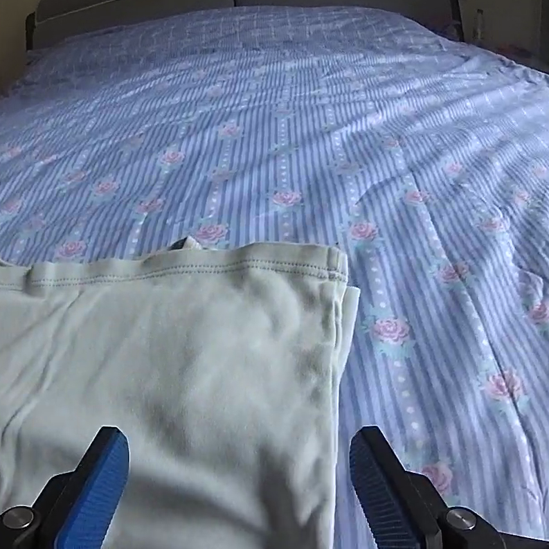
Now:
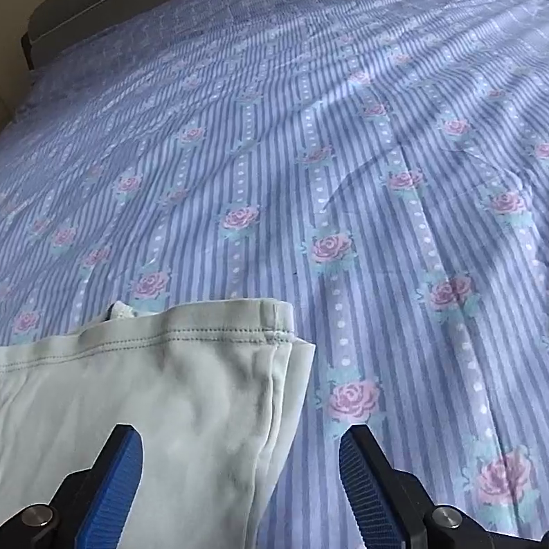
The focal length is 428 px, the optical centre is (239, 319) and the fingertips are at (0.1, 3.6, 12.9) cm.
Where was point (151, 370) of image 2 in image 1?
[228, 289]
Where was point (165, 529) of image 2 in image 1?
[260, 404]
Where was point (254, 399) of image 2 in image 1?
[319, 318]
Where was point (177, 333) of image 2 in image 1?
[256, 262]
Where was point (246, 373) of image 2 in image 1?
[314, 298]
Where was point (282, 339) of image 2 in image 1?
[340, 279]
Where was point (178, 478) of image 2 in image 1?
[263, 368]
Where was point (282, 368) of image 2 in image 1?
[340, 300]
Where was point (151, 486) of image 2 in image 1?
[239, 372]
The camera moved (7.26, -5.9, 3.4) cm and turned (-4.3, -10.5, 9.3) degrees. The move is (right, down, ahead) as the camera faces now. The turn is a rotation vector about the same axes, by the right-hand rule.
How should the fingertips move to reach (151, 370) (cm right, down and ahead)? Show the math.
In image 1: (228, 289)
Lens distortion: small
Corrected for the turn = (228, 289) rotated by (4.3, 10.5, -9.3) degrees = (299, 252)
Disparity in x = 299 - 151 = 148 px
Pixels from centre = 299 - 239 = 60 px
Depth = (focal length × move right - pixels from centre × move ahead) / disparity = (428 × 7.26 - 60 × 3.4) / 148 = (3107.28 - 204) / 148 = 2903.28 / 148 = 19.6 cm
Right of the camera ≈ -4.2 cm
Down from the camera ≈ 2.4 cm
From the fingertips = (right, down, depth) - fingertips = (-4.2, 2.4, 19.6) - (0.1, 3.6, 12.9) = (-4.3, -1.2, 6.7) cm
Between the fingers? no
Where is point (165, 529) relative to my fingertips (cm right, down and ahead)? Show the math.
In image 1: (260, 404)
Lens distortion: significant, but it mostly cancels in the depth
Corrected for the turn = (260, 404) rotated by (4.3, 10.5, -9.3) degrees = (350, 362)
Disparity in x = 350 - 165 = 185 px
Pixels from centre = 350 - 239 = 111 px
Depth = (focal length × move right - pixels from centre × move ahead) / disparity = (428 × 7.26 - 111 × 3.4) / 185 = (3107.28 - 377.4) / 185 = 2729.88 / 185 = 14.8 cm
Right of the camera ≈ -2.9 cm
Down from the camera ≈ 8.1 cm
From the fingertips = (right, down, depth) - fingertips = (-2.9, 8.1, 14.8) - (0.1, 3.6, 12.9) = (-3.0, 4.5, 1.9) cm
Between the fingers? no
